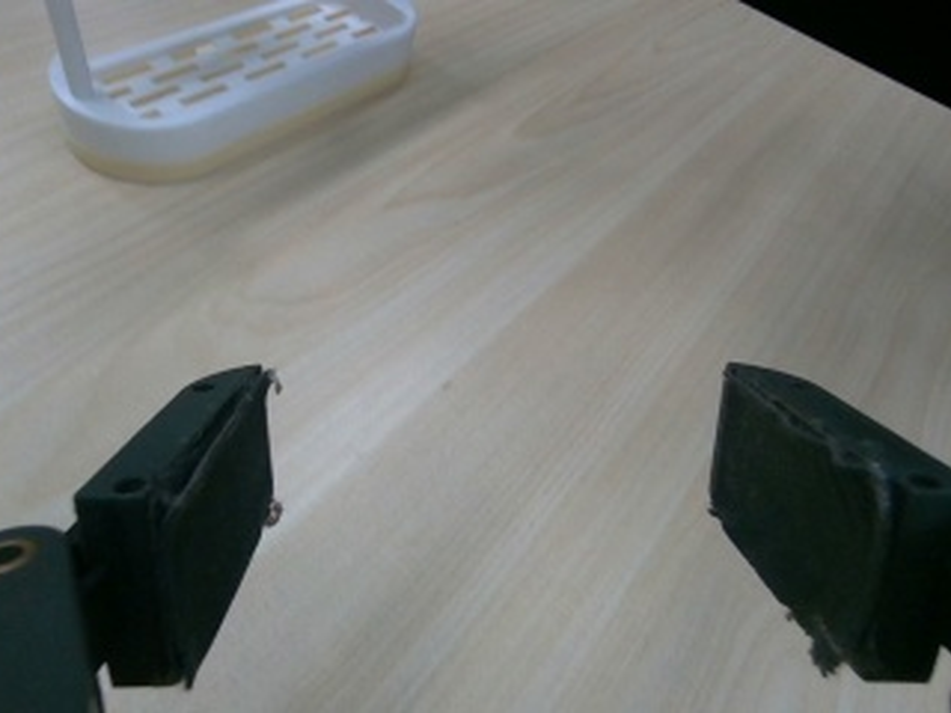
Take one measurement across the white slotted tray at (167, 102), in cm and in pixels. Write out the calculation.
Physical size ≈ 12.9 cm
Edges: (54, 90), (375, 90)
Apparent size = 375 - 54 = 321 px
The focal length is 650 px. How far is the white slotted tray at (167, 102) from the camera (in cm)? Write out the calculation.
Distance from the camera = focal length × physical size / apparent size = 650 × 12.9 / 321 = 26.1 cm
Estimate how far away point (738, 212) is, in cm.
30.0
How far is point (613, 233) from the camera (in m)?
0.27
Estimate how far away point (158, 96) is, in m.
0.25
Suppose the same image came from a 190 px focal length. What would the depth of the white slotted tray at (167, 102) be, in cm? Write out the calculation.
Distance from the camera = focal length × physical size / apparent size = 190 × 12.9 / 321 = 7.6 cm
